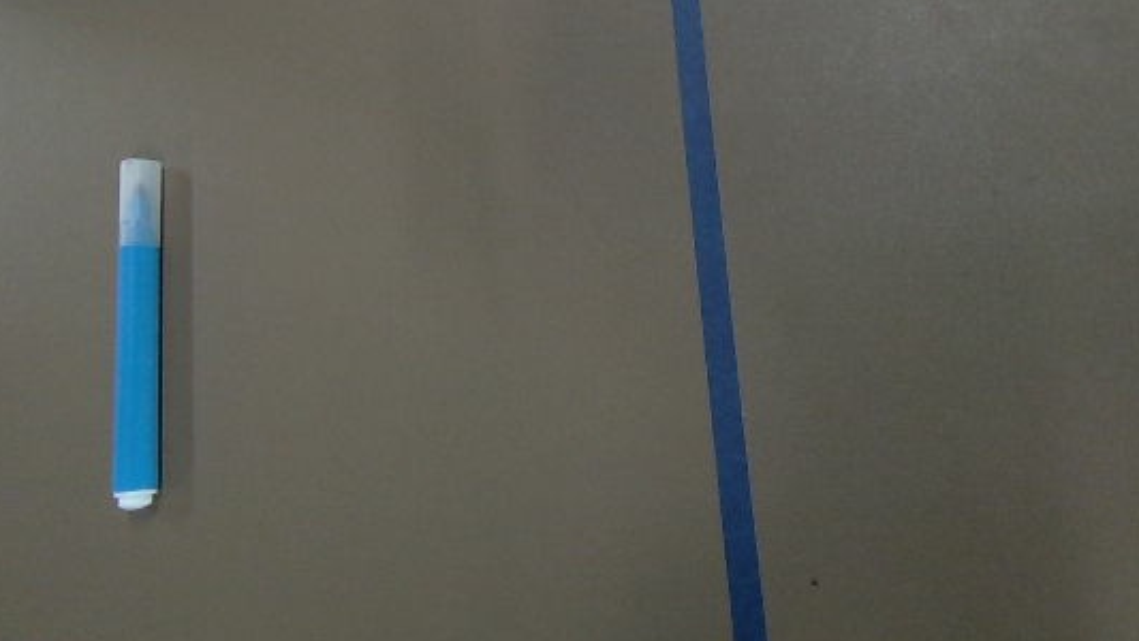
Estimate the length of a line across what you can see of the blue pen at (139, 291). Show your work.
Actual span ≈ 13.5 cm
Endpoints: (136, 511), (141, 159)
Apparent span = sqrt((141 - 136)^2 + (511 - 159)^2) = 352 px
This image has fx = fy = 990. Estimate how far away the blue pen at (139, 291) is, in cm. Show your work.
Depth = focal length * actual span / apparent span = 990 * 13.5 / 352 = 38.0 cm
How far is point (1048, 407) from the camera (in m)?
0.288
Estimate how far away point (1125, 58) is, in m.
0.303
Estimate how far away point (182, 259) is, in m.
0.391
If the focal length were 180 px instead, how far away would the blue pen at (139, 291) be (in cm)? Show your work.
Depth = focal length * actual span / apparent span = 180 * 13.5 / 352 = 6.9 cm
